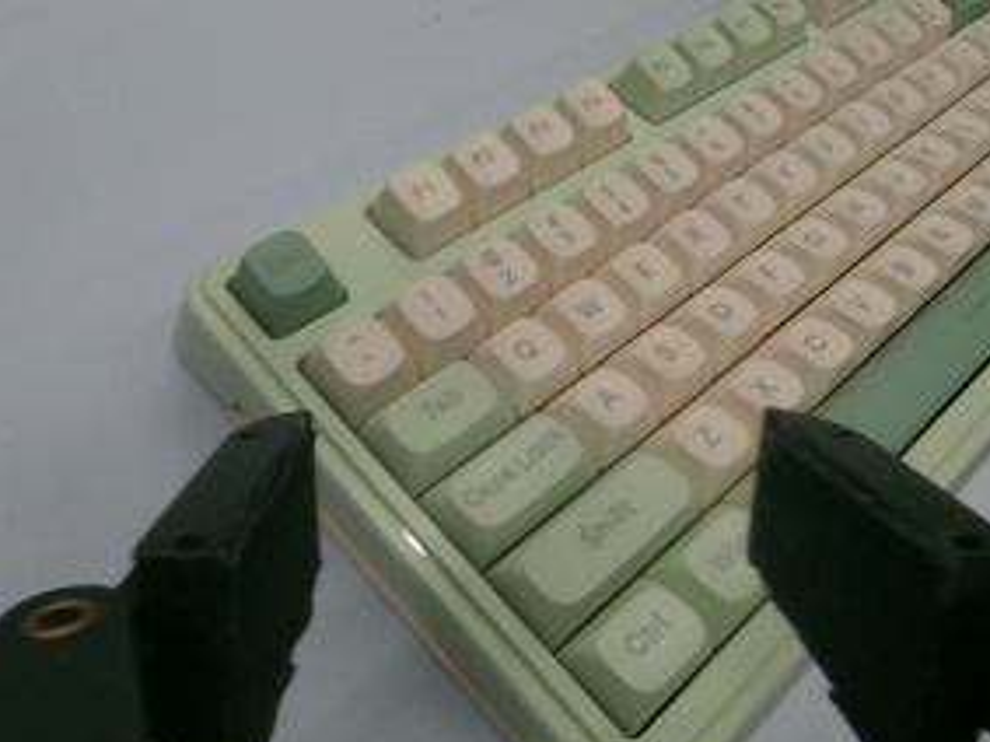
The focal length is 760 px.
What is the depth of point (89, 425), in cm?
17.9
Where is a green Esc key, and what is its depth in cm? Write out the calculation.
Position in the image: (288, 288)
Edge pixels: (255, 245), (308, 319)
Span in the image = √((308 − 255)² + (319 − 245)²) = 91 px
True span ≈ 1.9 cm
Distance = focal length × true span / span in the image = 760 × 1.9 / 91 = 15.9 cm
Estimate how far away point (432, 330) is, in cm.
15.6
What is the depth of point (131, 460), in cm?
17.4
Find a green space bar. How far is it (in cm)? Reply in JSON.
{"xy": [946, 341], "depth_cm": 17.0}
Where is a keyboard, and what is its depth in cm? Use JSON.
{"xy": [823, 218], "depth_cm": 18.9}
